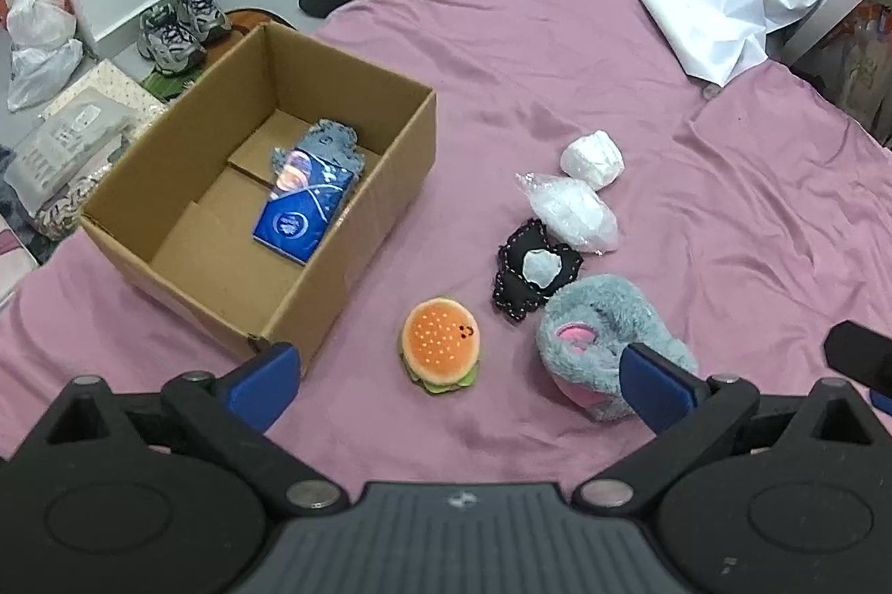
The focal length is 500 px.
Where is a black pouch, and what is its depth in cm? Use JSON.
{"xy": [534, 273], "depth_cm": 34.3}
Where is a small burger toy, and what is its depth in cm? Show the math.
Location: (441, 346)
Edges: (428, 300), (451, 391)
Size in pixels = sqrt((451 - 428)^2 + (391 - 300)^2) = 94 px
Real size: about 6.1 cm
Distance = focal length * real size / size in pixels = 500 * 6.1 / 94 = 32.4 cm
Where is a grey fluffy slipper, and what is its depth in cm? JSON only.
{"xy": [600, 323], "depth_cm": 28.7}
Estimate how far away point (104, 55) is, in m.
1.017
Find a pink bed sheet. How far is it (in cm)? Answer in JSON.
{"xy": [701, 182], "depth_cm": 42.4}
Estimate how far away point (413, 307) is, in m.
0.340
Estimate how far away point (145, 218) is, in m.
0.301
